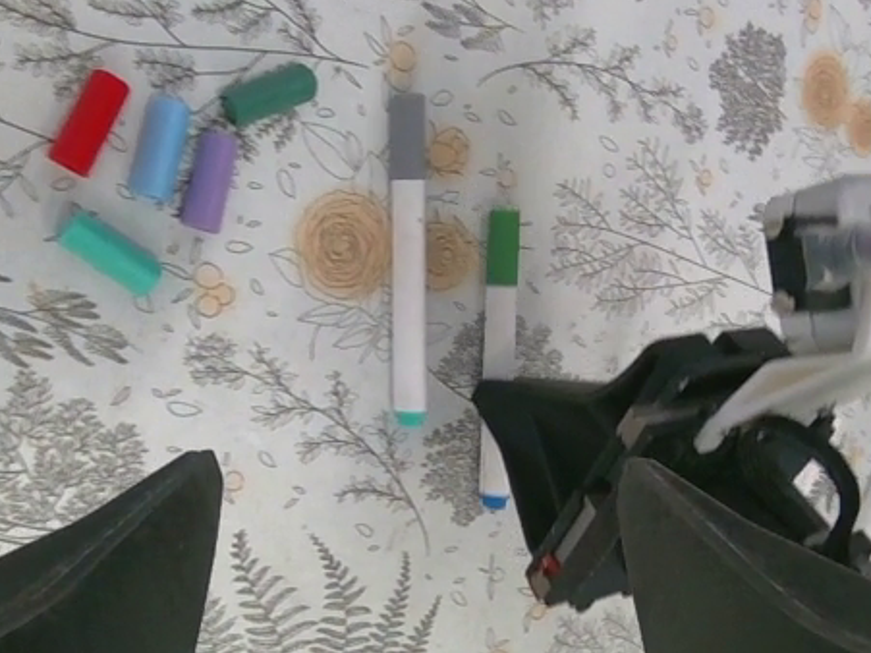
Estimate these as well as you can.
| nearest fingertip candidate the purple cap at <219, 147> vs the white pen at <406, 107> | purple cap |
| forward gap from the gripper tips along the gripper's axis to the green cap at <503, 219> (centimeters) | 17.3 |
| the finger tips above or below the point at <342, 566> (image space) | above |
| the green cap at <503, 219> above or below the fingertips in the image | above |
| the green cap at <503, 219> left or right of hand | right |
